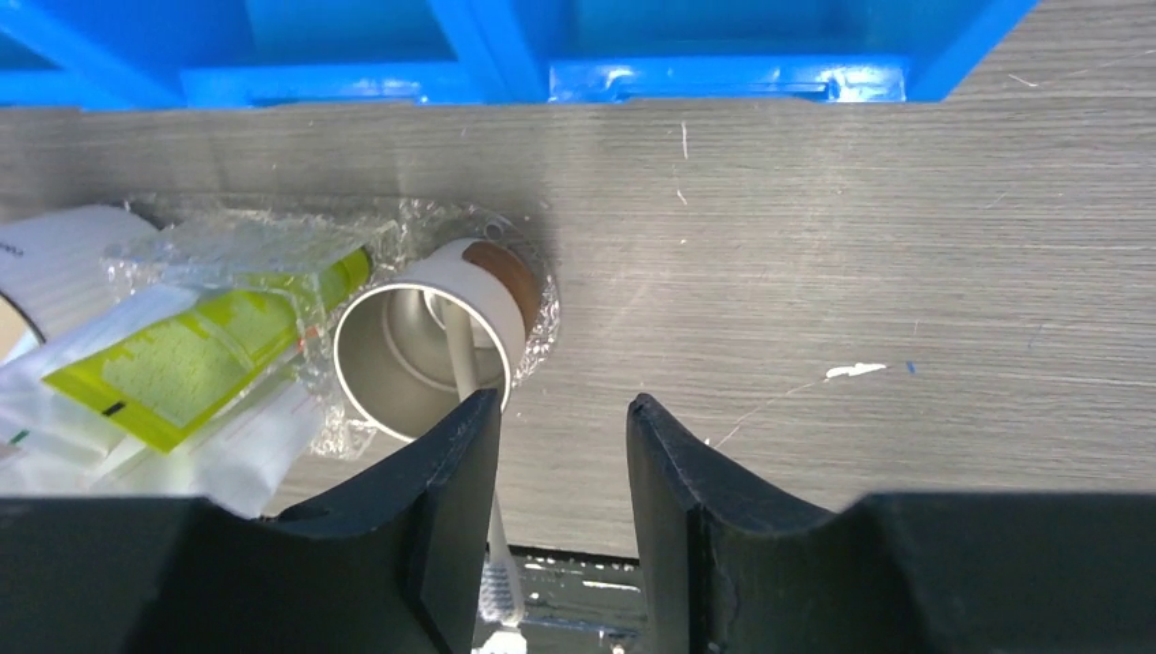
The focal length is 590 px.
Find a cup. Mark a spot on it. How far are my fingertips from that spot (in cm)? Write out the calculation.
Where the fingertips would meet: at (558, 406), depth ≈ 14.9 cm
Cup: at (391, 346), depth ≈ 28.9 cm
Ahead = object depth - fingertip depth = 28.9 - 14.9 = 14.0 cm
Right of the fingertips ≈ -8.5 cm
Down from the fingertips ≈ -1.2 cm
Total distance = √(ahead² + right² + down²) = √(14.0² + (-8.5)² + (-1.2)²) = 16.4 cm
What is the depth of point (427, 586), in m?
0.07
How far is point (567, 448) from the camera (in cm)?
36.0
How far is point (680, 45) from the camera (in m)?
0.25
